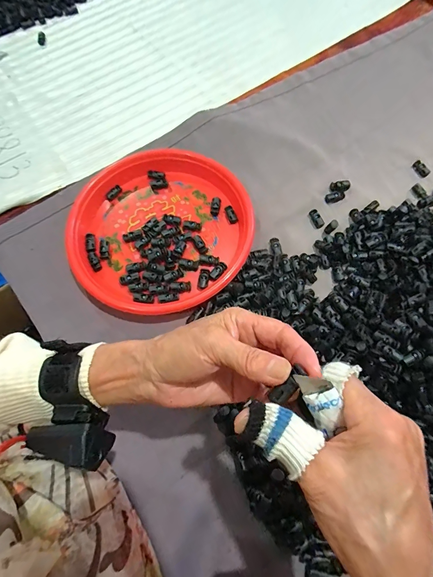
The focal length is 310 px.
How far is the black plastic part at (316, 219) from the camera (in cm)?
44.8
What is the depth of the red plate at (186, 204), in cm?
43.7
